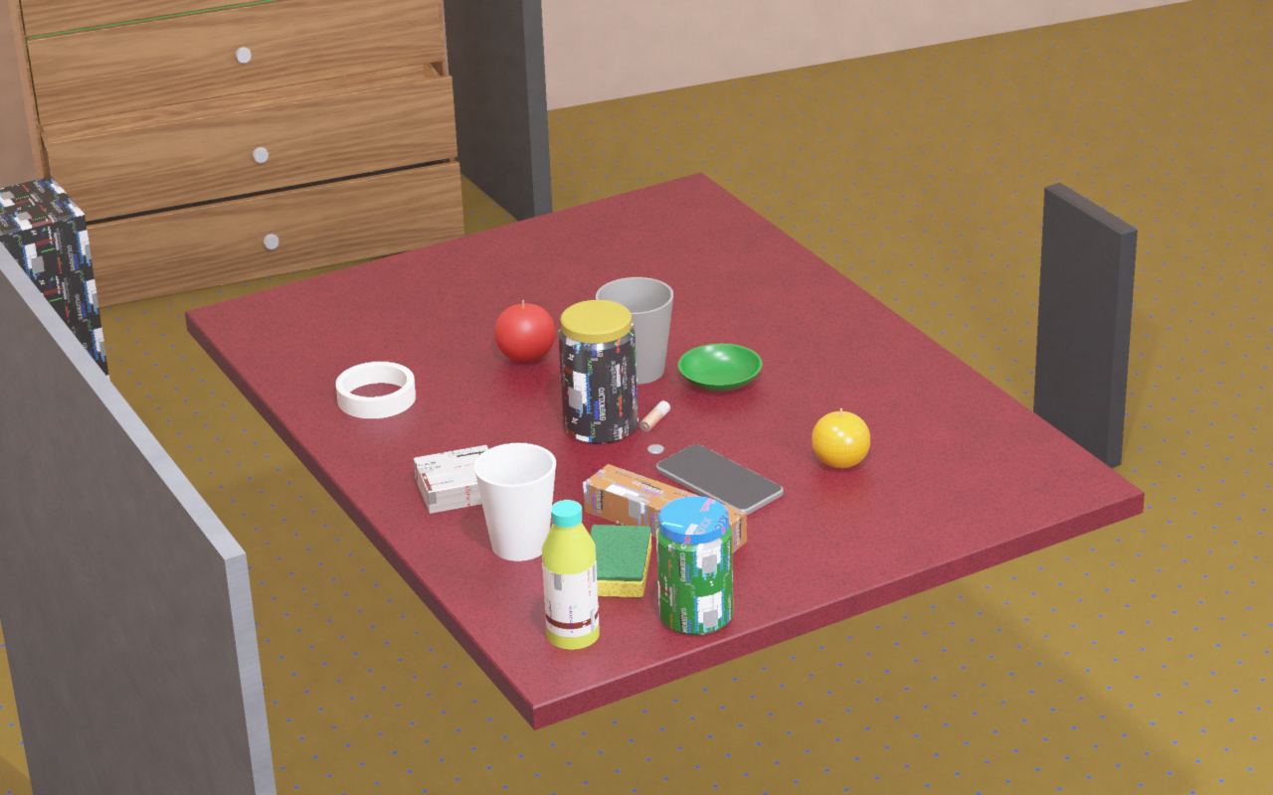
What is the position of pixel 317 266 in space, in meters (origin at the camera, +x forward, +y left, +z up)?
(4.882, 0.584, 0.240)

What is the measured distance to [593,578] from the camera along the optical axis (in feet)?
8.755

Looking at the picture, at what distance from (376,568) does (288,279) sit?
98.4cm

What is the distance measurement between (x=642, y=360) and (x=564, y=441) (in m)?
0.157

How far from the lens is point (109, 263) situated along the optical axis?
4.741m

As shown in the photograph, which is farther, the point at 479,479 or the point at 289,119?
the point at 289,119

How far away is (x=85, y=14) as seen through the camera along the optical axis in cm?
458.3

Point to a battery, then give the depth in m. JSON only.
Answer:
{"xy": [654, 416], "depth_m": 3.062}

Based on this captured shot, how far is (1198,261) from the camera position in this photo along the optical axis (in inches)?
189.20

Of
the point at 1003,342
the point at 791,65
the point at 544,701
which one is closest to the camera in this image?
the point at 544,701

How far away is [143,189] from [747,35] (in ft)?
4.717

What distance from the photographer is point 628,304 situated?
3178 millimetres

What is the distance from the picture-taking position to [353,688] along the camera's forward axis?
3.771 metres

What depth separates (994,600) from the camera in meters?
3.906

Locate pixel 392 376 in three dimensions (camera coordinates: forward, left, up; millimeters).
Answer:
(3167, 290, 25)

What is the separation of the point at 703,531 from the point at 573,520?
130mm

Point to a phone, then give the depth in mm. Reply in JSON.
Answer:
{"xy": [719, 478], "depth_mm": 2951}

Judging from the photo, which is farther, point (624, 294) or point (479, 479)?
point (624, 294)

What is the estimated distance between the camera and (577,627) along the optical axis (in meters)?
2.682
